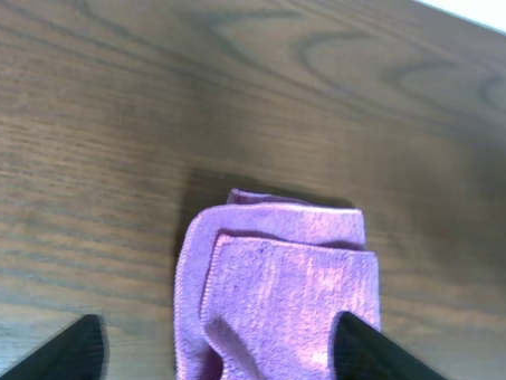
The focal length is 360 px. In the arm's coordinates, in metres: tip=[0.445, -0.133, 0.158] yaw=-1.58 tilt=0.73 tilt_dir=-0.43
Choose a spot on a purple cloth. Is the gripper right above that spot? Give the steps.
Purple cloth: at (282, 286)
Where the gripper would land: (124, 295)
Error right in the picture ≈ 0.107 m
Error up in the picture ≈ 0.007 m
Picture right, in the arm's axes = (cos(yaw), sin(yaw)) = (cos(-1.58), sin(-1.58)) = (-0.009, -1.000)
Picture up, in the arm's axes = (-sin(yaw), cos(yaw)) = (1.000, -0.009)
Move = error right · picture right + error up · picture up = 0.107 · (-0.009, -1.000) + 0.007 · (1.000, -0.009) = (0.006, -0.107) m
Goal = tip + move = (0.445, -0.133) + (0.006, -0.107) = (0.451, -0.240) m
Distance to move = √(0.006² + (-0.107)²) = 0.107 m
Lined up (within 0.02 m)? 0.107 ≥ 0.02, so no
